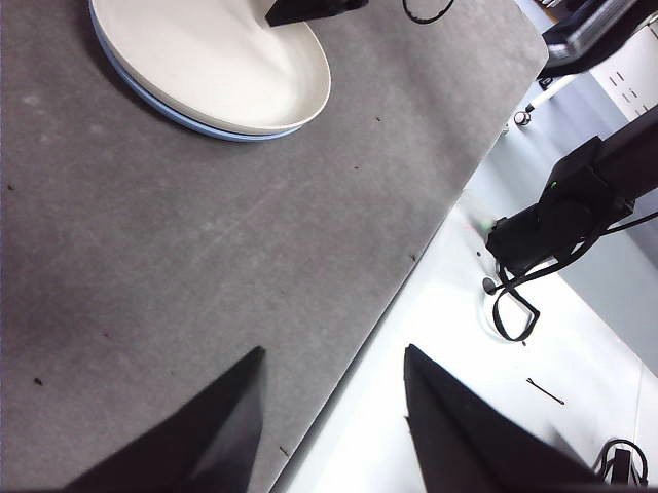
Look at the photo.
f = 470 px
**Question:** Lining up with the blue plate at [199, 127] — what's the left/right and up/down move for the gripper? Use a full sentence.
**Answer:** Lining the jaws up with the blue plate at [199, 127] requires a translation of 10.8 cm left and 3.0 cm up.

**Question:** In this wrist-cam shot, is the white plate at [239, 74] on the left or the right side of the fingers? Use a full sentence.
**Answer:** With respect to the fingers, the white plate at [239, 74] is located on the left.

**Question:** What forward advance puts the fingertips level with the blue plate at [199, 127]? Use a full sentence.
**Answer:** The axial distance from the jaws to the blue plate at [199, 127] is 27.0 cm.

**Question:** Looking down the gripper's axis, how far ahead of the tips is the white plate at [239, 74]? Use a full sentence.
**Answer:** For the fingertips to be even with the white plate at [239, 74], the arm must advance 34.6 cm.

